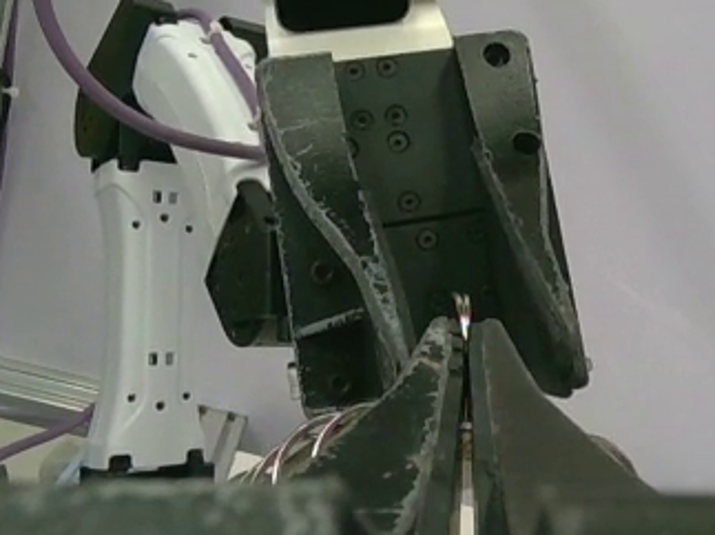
Relative to pixel (674,522), how far back does pixel (14,184) sit (metres)? Leave out the unit.
0.800
If you measured straight from pixel (317,321) to pixel (291,25) with a ruler, what would you get (metres)? Leave out the unit.
0.095
Report the depth value at pixel (412,387). Measure in metres. Leave out the unit.
0.109
Is pixel (470,370) in front of pixel (291,25), as seen from the camera?
yes
What is the direct line distance between pixel (237,3) and pixel (470,370) (metres)? Leave out the unit.
0.703
Would you say pixel (317,321) lies more than 0.1 m from where the camera is?
yes
